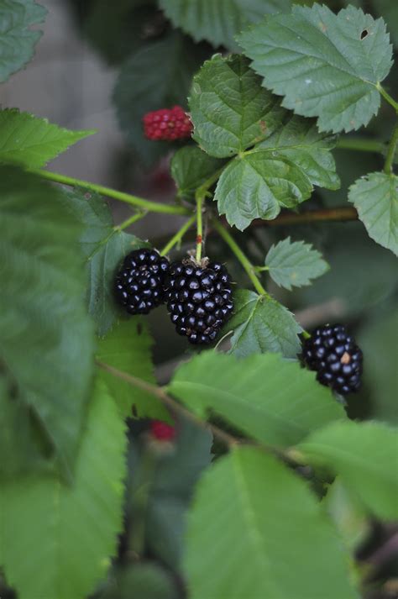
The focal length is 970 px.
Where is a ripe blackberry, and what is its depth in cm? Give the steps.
Pixel: (198, 299)
Opposite edges: (195, 262), (202, 343)
Apparent size = sqrt((202 - 195)^2 + (343 - 262)^2) = 81 px
Physical size ≈ 2.2 cm
Depth = focal length * physical size / apparent size = 970 * 2.2 / 81 = 26.3 cm
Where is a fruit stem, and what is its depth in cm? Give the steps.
Pixel: (111, 192)
Opposite edges: (30, 170), (190, 212)
Apparent size = sqrt((190 - 30)^2 + (212 - 170)^2) = 165 px
Physical size ≈ 4.9 cm
Depth = focal length * physical size / apparent size = 970 * 4.9 / 165 = 28.8 cm
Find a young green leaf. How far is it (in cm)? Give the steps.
Pixel: (256, 395)
Opposite edges: (174, 376), (343, 415)
Apparent size = sqrt((343 - 174)^2 + (415 - 376)^2) = 173 px
Physical size ≈ 4.4 cm
Depth = focal length * physical size / apparent size = 970 * 4.4 / 173 = 24.7 cm
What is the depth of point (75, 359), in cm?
22.3
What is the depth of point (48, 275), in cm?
22.7
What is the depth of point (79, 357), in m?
0.223
